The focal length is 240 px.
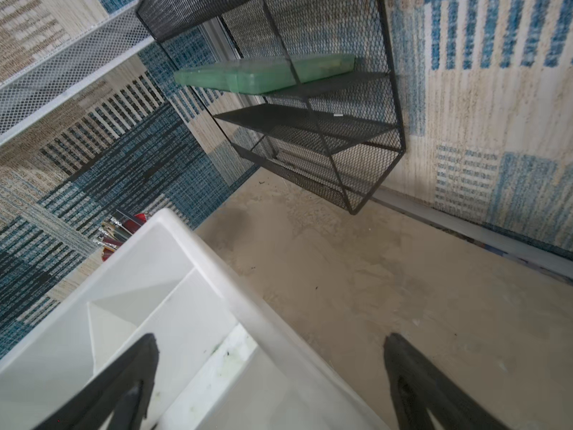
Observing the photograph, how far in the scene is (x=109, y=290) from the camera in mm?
150

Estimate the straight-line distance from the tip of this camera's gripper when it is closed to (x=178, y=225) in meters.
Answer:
0.096

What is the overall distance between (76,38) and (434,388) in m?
0.583

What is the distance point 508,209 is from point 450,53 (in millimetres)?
194

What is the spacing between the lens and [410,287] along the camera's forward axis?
0.331 m

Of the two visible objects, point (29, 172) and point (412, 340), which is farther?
point (29, 172)

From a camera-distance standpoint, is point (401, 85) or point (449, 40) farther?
point (401, 85)

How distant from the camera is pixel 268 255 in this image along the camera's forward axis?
0.459m

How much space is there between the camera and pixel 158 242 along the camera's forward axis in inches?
6.23

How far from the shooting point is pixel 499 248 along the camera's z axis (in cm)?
33.2

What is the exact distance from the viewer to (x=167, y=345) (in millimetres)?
142

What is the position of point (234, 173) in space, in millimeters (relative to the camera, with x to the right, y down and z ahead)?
(-150, -109, 681)

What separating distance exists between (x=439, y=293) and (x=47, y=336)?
1.242 ft

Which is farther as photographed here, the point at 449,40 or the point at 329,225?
the point at 329,225

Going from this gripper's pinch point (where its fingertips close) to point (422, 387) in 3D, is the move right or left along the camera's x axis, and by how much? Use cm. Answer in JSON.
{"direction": "right", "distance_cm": 4.6}

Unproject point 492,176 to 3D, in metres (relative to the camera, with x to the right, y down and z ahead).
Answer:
(0.247, -0.043, 0.307)

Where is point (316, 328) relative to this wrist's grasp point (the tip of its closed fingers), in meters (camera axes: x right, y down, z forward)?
(0.046, 0.100, 0.250)

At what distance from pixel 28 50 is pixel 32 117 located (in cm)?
9.9

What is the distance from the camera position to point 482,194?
0.332 m

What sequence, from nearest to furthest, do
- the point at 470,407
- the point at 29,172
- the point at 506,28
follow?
the point at 470,407 < the point at 506,28 < the point at 29,172

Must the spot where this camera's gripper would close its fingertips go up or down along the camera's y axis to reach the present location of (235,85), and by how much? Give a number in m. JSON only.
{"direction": "up", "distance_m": 0.179}

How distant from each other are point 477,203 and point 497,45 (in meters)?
0.189

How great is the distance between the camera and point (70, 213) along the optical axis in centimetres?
47.9

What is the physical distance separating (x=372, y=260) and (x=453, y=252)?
0.100 meters

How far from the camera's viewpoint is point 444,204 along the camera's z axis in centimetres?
38.6

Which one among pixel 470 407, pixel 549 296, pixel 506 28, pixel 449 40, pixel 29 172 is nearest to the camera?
pixel 470 407

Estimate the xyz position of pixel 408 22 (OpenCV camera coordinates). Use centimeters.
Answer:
(12.7, -18.8, 26.0)
